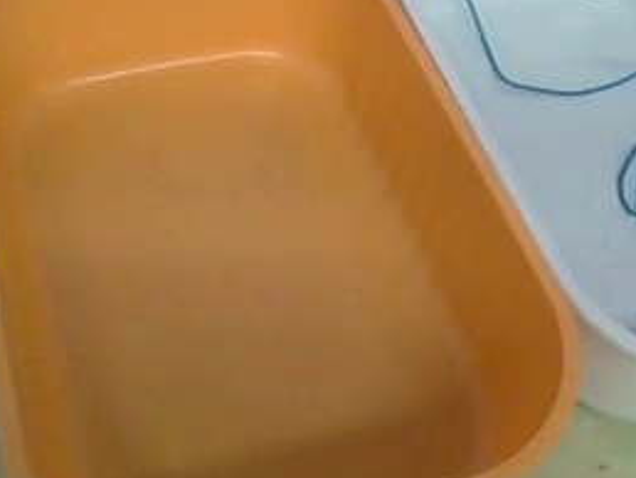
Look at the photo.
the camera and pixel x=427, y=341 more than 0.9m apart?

no

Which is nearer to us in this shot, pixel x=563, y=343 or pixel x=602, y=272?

pixel x=563, y=343

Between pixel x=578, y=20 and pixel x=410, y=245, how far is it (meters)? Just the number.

0.169

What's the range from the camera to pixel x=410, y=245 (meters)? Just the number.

0.375

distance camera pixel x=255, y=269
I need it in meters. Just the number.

0.367

